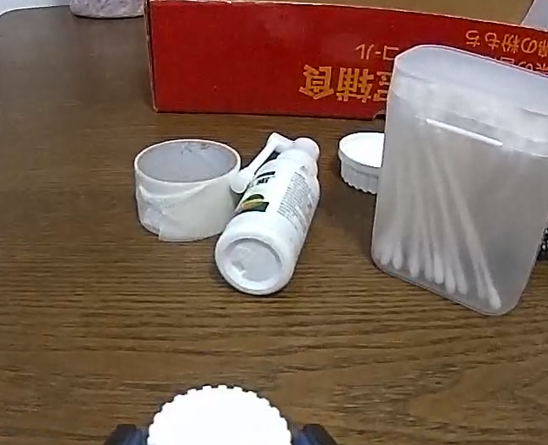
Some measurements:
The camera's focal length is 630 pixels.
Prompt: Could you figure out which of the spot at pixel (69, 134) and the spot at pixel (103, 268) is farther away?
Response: spot at pixel (69, 134)

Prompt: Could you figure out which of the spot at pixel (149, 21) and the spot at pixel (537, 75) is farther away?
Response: spot at pixel (149, 21)

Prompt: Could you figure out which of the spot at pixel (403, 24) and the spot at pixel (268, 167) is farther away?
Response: spot at pixel (403, 24)

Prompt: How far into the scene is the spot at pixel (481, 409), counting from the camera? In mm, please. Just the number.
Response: 187

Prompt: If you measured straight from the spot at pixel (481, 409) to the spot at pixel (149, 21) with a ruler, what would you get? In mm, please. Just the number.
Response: 270

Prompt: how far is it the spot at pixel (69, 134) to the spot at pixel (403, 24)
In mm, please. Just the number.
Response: 201

